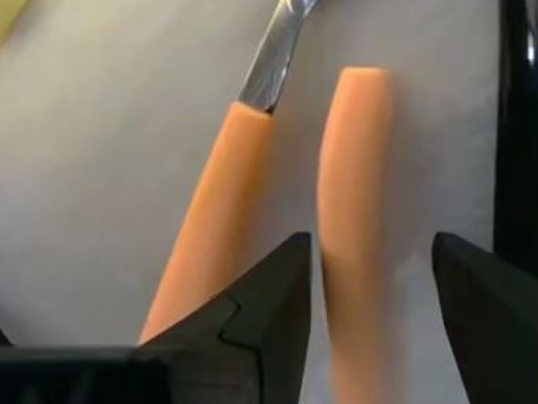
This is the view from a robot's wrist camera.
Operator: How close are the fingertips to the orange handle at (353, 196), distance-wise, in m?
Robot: 0.017 m
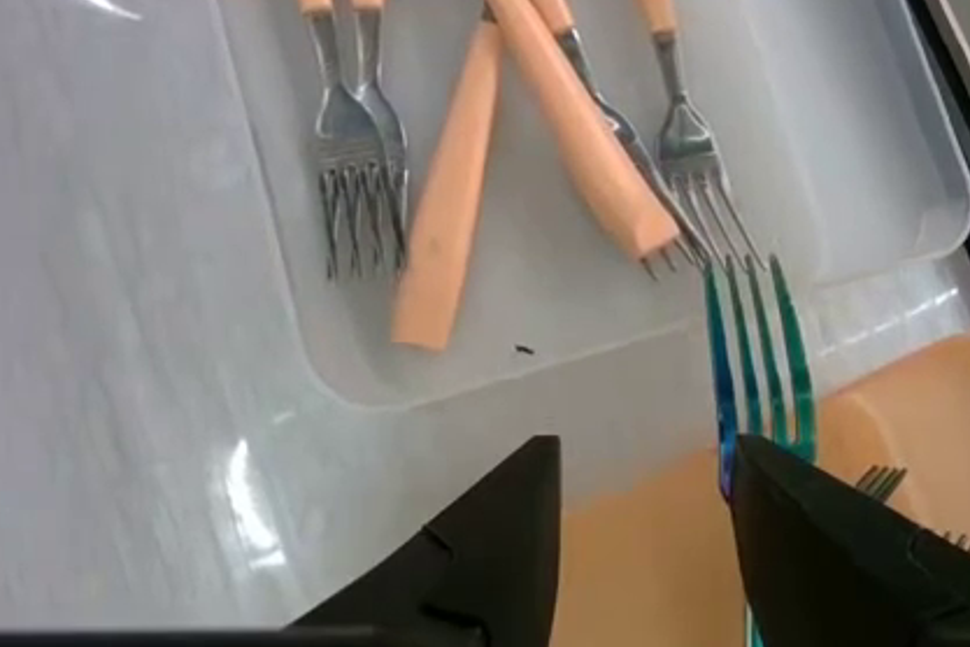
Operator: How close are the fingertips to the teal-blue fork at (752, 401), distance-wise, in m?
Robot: 0.087 m
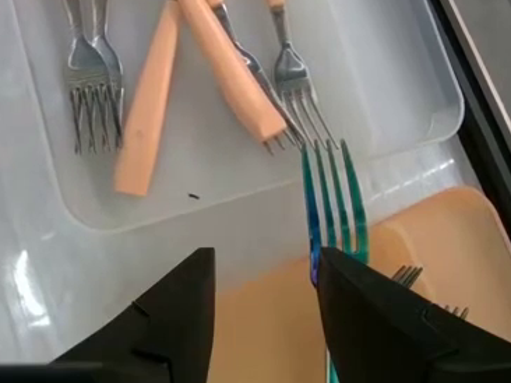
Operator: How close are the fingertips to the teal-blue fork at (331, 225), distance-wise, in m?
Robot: 0.087 m
